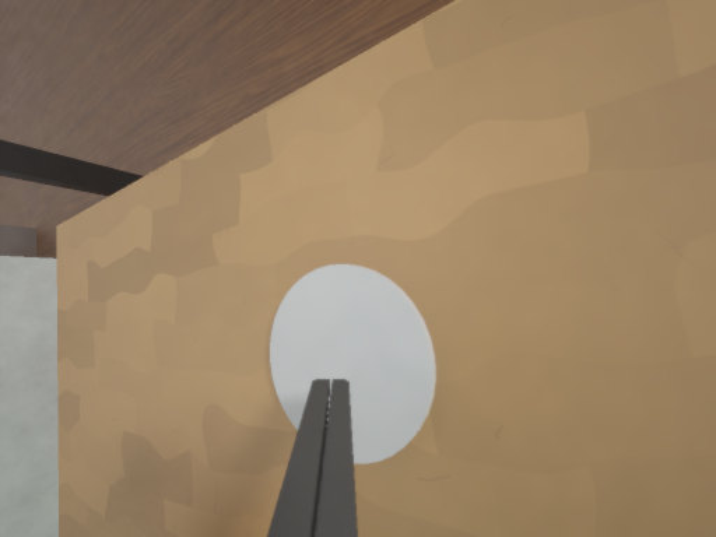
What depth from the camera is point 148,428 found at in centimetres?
23.5

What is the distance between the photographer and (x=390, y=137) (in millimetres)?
142

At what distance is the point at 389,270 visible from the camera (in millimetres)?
140

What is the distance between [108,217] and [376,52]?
26.2 cm

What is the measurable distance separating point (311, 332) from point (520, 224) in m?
0.10

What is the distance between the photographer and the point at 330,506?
8.1 cm

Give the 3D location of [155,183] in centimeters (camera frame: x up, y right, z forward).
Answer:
(6.2, -14.7, 24.2)

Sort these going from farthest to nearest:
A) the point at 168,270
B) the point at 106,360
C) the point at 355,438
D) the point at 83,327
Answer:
the point at 83,327 > the point at 106,360 > the point at 168,270 > the point at 355,438

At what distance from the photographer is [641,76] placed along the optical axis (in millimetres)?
99

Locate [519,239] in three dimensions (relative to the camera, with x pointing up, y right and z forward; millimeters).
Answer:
(10, 56, 114)

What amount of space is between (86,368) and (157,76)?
1910 mm

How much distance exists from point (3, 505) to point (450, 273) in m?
0.69

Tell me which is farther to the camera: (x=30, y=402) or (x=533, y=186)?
(x=30, y=402)

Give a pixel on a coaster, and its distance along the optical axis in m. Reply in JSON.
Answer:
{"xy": [360, 348], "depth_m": 0.141}

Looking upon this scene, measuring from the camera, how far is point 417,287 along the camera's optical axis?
133 mm

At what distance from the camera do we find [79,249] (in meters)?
0.31

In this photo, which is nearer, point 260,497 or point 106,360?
point 260,497

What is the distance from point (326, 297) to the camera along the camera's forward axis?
0.498 feet
